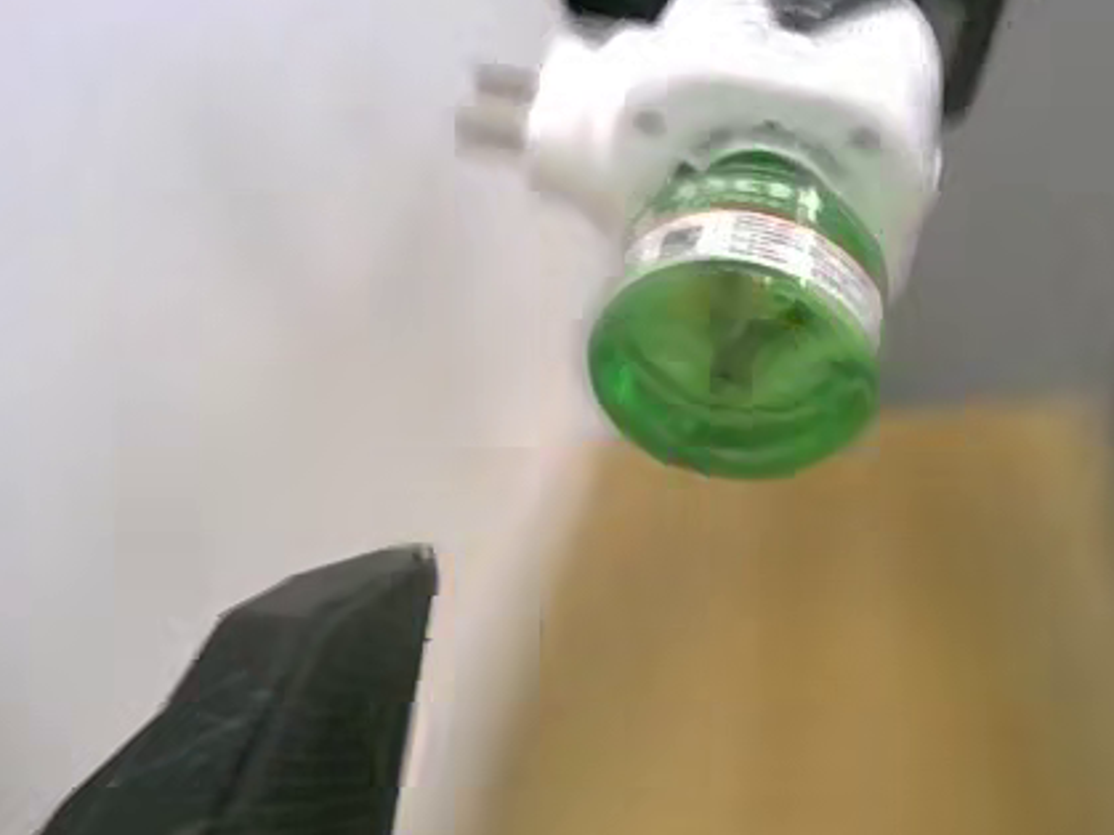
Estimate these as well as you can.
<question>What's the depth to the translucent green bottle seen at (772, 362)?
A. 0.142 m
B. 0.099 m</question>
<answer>A</answer>
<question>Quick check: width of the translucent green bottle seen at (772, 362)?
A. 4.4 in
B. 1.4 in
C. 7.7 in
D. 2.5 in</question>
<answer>B</answer>
